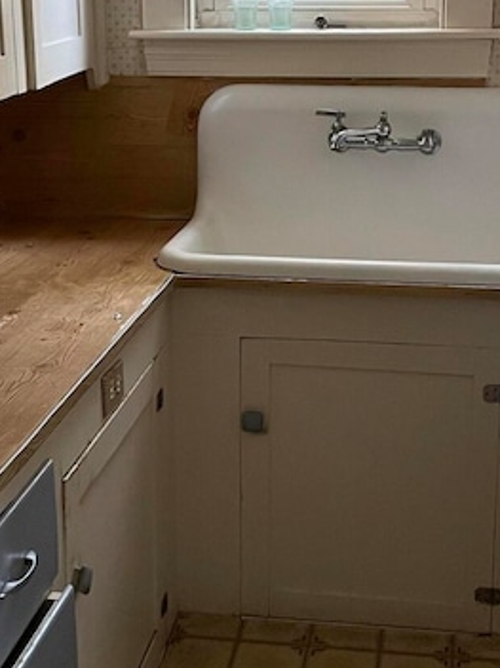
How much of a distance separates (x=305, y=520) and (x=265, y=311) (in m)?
0.45

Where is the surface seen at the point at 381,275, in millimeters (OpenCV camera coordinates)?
(247, -112, 2207)

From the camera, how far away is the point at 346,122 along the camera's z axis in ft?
8.62

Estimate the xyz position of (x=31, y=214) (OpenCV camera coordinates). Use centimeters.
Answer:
(-52, -29, 282)

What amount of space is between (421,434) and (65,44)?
108cm

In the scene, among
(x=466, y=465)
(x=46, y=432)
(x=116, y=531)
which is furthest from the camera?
(x=466, y=465)

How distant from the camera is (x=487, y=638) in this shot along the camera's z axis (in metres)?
2.42

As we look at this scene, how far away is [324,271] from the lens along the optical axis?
223 centimetres

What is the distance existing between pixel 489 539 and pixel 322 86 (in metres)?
1.05

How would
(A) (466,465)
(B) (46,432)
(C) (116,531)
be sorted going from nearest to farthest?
1. (B) (46,432)
2. (C) (116,531)
3. (A) (466,465)

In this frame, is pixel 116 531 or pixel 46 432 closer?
pixel 46 432

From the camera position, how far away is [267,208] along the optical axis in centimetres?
270

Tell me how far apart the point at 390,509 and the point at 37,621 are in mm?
989

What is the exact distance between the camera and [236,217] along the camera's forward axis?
2708mm

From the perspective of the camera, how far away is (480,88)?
2571 mm

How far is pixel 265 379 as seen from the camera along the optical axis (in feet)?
7.66

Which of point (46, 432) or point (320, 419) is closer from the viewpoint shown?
point (46, 432)

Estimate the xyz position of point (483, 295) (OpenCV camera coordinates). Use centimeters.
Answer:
(44, -7, 221)

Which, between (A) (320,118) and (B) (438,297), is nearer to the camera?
(B) (438,297)

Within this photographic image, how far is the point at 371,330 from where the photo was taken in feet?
7.47

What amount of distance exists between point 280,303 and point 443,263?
0.37 meters

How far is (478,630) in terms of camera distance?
2425 mm

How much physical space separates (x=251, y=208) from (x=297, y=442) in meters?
0.61
